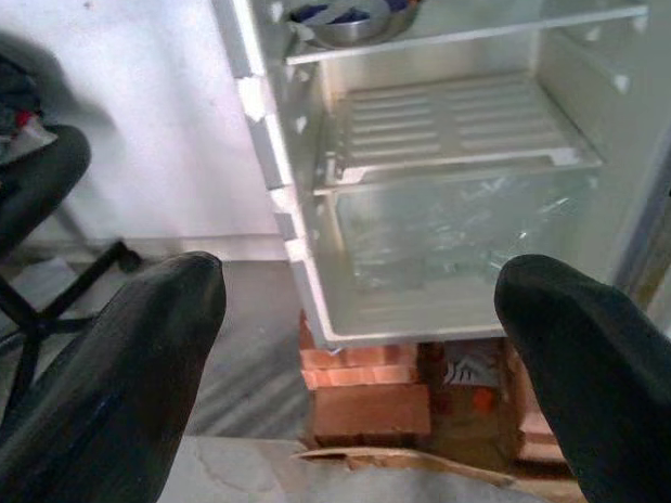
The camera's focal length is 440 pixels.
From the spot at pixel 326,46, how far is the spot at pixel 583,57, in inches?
13.3 in.
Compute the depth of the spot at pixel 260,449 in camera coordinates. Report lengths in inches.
32.3 in.
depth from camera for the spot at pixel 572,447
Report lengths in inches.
2.9 in.
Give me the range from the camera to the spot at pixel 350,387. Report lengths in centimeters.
81.0 cm.
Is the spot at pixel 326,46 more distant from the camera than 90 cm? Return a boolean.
False
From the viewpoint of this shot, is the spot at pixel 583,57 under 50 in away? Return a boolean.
True
